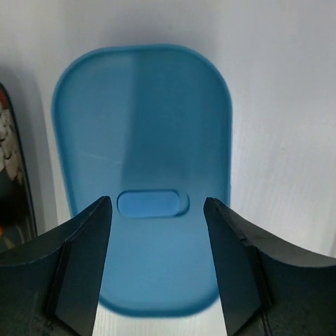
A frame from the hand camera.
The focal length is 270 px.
What's the 3D distance the point at (2, 117) to the point at (267, 229) in centimeters? Just the number.
22.1
The point at (20, 200) from the point at (331, 99), distance in centimeters? Just the number.
24.3
What is the distance between the camera and the point at (331, 99) in centimeters? Just the number.
19.5
For this image, determine the depth of the point at (20, 200). In centimeters, please. Just the number.
20.8
how far behind the point at (2, 117), depth-wise, is the point at (267, 229) in centimeters? Just the number.
5.1
